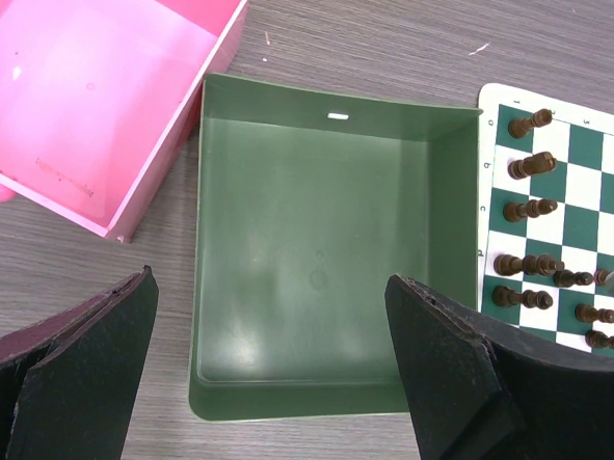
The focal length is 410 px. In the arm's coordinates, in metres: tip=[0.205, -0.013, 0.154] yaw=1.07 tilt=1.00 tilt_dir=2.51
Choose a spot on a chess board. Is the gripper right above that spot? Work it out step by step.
Chess board: pixel (576, 234)
Going straight down, the gripper lands at: (236, 281)
Error right in the image ~ 0.294 m
Error up in the image ~ 0.038 m
Image right, in the arm's axes = (cos(yaw), sin(yaw)) = (cos(1.07), sin(1.07)) = (0.480, 0.877)
Image up, in the arm's axes = (-sin(yaw), cos(yaw)) = (-0.877, 0.480)
Move = error right * image right + error up * image up = 0.294 * (0.480, 0.877) + 0.038 * (-0.877, 0.480) = (0.108, 0.276) m
Target = tip + move = (0.205, -0.013) + (0.108, 0.276) = (0.313, 0.263) m
Distance to move = sqrt(0.108**2 + 0.276**2) = 0.296 m
Lined up (within 0.02 m)? 0.296 >= 0.02, so no
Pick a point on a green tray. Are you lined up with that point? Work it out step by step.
Green tray: pixel (321, 205)
Going straight down, the gripper lands at: (236, 281)
Error right in the image ~ 0.063 m
Error up in the image ~ 0.056 m
Image right, in the arm's axes = (cos(yaw), sin(yaw)) = (cos(1.07), sin(1.07)) = (0.480, 0.877)
Image up, in the arm's axes = (-sin(yaw), cos(yaw)) = (-0.877, 0.480)
Move = error right * image right + error up * image up = 0.063 * (0.480, 0.877) + 0.056 * (-0.877, 0.480) = (-0.019, 0.082) m
Target = tip + move = (0.205, -0.013) + (-0.019, 0.082) = (0.186, 0.069) m
Distance to move = sqrt((-0.019)**2 + 0.082**2) = 0.084 m
Lined up (within 0.02 m)? 0.084 >= 0.02, so no
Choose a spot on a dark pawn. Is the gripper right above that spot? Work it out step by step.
Dark pawn: pixel (521, 127)
Going straight down, the gripper lands at: (236, 281)
Error right in the image ~ 0.238 m
Error up in the image ~ 0.127 m
Image right, in the arm's axes = (cos(yaw), sin(yaw)) = (cos(1.07), sin(1.07)) = (0.480, 0.877)
Image up, in the arm's axes = (-sin(yaw), cos(yaw)) = (-0.877, 0.480)
Move = error right * image right + error up * image up = 0.238 * (0.480, 0.877) + 0.127 * (-0.877, 0.480) = (0.003, 0.270) m
Target = tip + move = (0.205, -0.013) + (0.003, 0.270) = (0.208, 0.257) m
Distance to move = sqrt(0.003**2 + 0.270**2) = 0.270 m
Lined up (within 0.02 m)? 0.270 >= 0.02, so no
